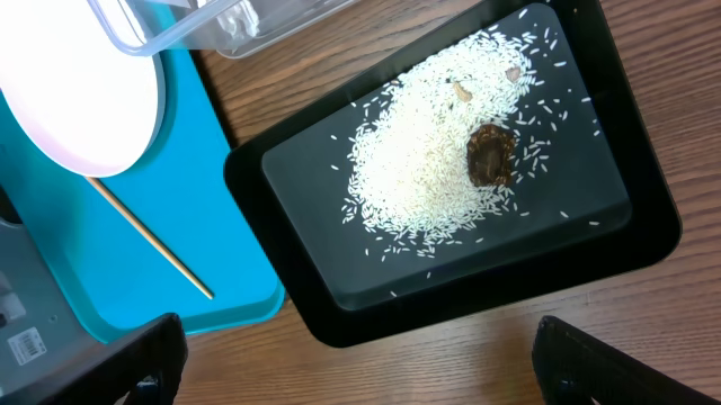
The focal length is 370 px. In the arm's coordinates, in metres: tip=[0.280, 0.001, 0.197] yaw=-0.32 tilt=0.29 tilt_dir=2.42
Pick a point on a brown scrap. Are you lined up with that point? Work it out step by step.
Brown scrap: at (491, 144)
Going straight down, the gripper lands at: (428, 168)
Gap right in the picture: about 0.042 m
Gap up in the picture: about 0.021 m
Picture right, in the arm's axes = (cos(yaw), sin(yaw)) = (cos(-0.32), sin(-0.32)) = (0.949, -0.315)
Picture up, in the arm's axes = (-sin(yaw), cos(yaw)) = (0.315, 0.949)
Move = gap right * picture right + gap up * picture up = 0.042 * (0.949, -0.315) + 0.021 * (0.315, 0.949) = (0.046, 0.007) m
Goal = tip + move = (0.280, 0.001) + (0.046, 0.007) = (0.326, 0.008) m
Length of the move = sqrt(0.046^2 + 0.007^2) = 0.047 m
Lined up (within 0.02 m)? 0.047 >= 0.02, so no
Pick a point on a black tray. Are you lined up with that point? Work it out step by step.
Black tray: at (544, 253)
Going straight down, the gripper lands at: (428, 168)
Gap right in the picture: about 0.090 m
Gap up in the picture: about -0.059 m
Picture right, in the arm's axes = (cos(yaw), sin(yaw)) = (cos(-0.32), sin(-0.32)) = (0.949, -0.315)
Picture up, in the arm's axes = (-sin(yaw), cos(yaw)) = (0.315, 0.949)
Move = gap right * picture right + gap up * picture up = 0.090 * (0.949, -0.315) + (-0.059) * (0.315, 0.949) = (0.067, -0.084) m
Goal = tip + move = (0.280, 0.001) + (0.067, -0.084) = (0.347, -0.083) m
Length of the move = sqrt(0.067^2 + (-0.084)^2) = 0.107 m
Lined up (within 0.02 m)? 0.107 >= 0.02, so no
